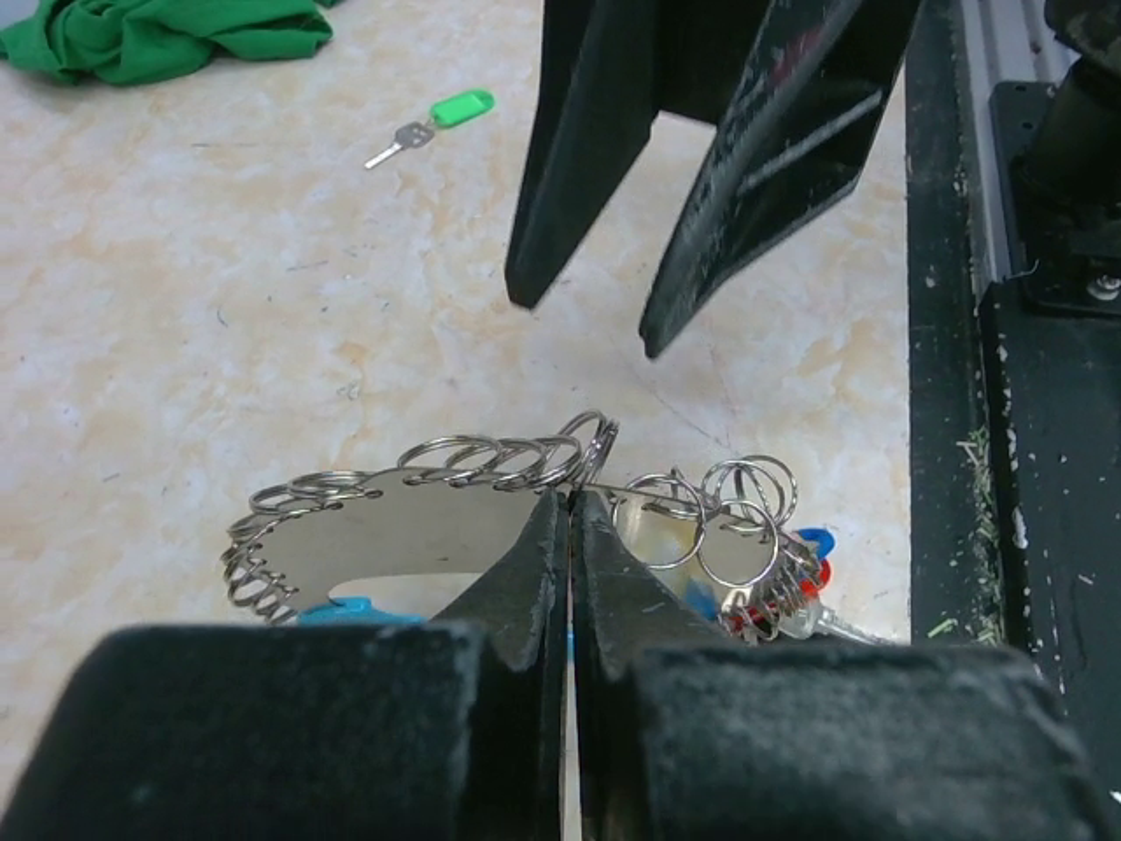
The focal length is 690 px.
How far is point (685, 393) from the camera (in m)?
0.329
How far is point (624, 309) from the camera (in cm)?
36.2
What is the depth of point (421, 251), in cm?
39.6
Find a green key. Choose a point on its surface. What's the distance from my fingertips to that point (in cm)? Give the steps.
Where the fingertips would meet: pixel (573, 509), depth ≈ 14.9 cm
Green key: pixel (465, 106), depth ≈ 46.9 cm
Ahead = object depth − fingertip depth = 46.9 − 14.9 = 32.0 cm
Right of the fingertips ≈ -7.3 cm
Down from the fingertips ≈ -23.6 cm
Total distance = √(ahead² + right² + down²) = √(32.0² + (-7.3)² + (-23.6)²) = 40.4 cm
